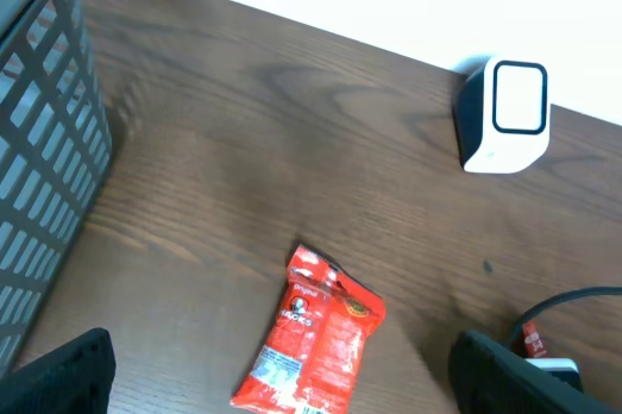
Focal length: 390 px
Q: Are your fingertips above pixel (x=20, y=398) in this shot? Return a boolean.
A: True.
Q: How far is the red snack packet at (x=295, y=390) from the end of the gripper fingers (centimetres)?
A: Something like 29.5 centimetres.
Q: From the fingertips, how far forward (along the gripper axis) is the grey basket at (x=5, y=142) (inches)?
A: 5.0 inches along the approach axis.
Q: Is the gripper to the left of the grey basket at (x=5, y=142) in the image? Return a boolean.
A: false
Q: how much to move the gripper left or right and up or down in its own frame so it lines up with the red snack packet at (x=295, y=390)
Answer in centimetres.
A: The gripper should go 1.6 centimetres to the right and 23.4 centimetres down.
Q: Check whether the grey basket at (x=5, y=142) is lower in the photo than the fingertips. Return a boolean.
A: False.
